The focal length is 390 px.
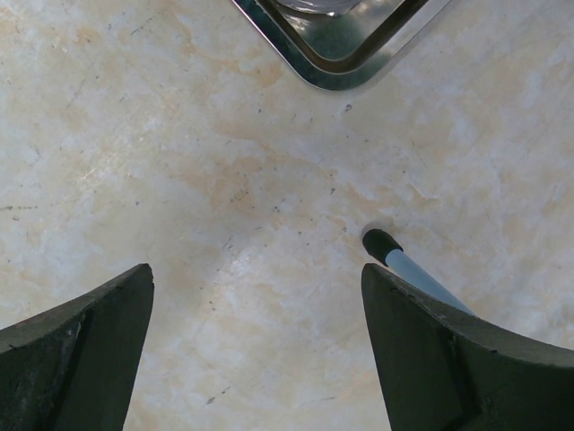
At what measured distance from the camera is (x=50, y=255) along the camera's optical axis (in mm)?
253

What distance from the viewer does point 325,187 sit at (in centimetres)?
27.4

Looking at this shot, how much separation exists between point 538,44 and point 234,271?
266mm

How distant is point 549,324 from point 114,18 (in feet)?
1.307

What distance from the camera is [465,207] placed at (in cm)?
29.5

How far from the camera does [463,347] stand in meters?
0.078

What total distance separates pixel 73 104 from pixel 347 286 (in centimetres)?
22.4

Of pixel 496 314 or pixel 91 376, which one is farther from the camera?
pixel 496 314

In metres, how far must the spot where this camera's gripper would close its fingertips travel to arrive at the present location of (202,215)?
0.126

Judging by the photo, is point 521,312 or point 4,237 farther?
point 521,312

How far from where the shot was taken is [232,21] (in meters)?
0.242

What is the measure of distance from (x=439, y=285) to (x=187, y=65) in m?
0.206

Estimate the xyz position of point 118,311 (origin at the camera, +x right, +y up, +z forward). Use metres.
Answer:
(-0.048, -0.027, 0.108)

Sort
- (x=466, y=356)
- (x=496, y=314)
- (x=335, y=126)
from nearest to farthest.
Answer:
(x=466, y=356) < (x=335, y=126) < (x=496, y=314)

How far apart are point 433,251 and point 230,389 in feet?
0.614

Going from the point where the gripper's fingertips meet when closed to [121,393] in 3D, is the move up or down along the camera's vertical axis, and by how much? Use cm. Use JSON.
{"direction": "down", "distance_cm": 3.1}

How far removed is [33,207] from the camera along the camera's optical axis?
0.245m

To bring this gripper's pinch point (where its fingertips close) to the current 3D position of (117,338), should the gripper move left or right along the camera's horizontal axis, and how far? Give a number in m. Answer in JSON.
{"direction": "left", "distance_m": 0.036}

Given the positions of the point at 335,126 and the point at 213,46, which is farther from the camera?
the point at 335,126

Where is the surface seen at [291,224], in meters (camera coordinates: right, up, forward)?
(0.002, -0.006, 0.275)

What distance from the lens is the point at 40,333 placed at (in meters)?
0.077

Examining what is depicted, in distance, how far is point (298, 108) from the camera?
0.851 feet

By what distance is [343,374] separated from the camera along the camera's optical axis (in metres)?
0.309

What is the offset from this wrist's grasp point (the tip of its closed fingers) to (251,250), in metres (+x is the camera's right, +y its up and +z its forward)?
(-0.014, -0.003, 0.126)

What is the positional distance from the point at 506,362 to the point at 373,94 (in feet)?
0.749

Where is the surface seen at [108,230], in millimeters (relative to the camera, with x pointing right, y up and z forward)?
(-121, -10, 256)

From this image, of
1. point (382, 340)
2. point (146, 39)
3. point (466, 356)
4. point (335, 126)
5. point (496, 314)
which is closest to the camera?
point (466, 356)
